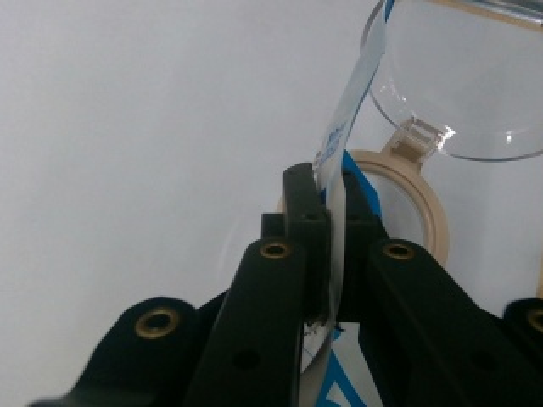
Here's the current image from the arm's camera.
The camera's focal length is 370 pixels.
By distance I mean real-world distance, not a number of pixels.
| the spot at pixel [508, 53] to the spot at pixel [168, 104] dist | 10.8 inches |
| the spot at pixel [168, 104] depth (from camera) | 11.2 inches |
| direct distance the open hinged lid at pixel [492, 77]–the spot at pixel [228, 111] | 8.3 inches |
| viewer distance to the open hinged lid at pixel [492, 77] | 11.1 inches |
| lens-to-spot at pixel [228, 111] distance | 11.1 inches |
| the spot at pixel [219, 24] distance from the spot at pixel [533, 99] | 10.1 inches |
| the spot at pixel [131, 19] → the spot at pixel [523, 65] length | 12.6 inches |
| distance from camera to the spot at pixel [523, 65] | 11.2 inches |
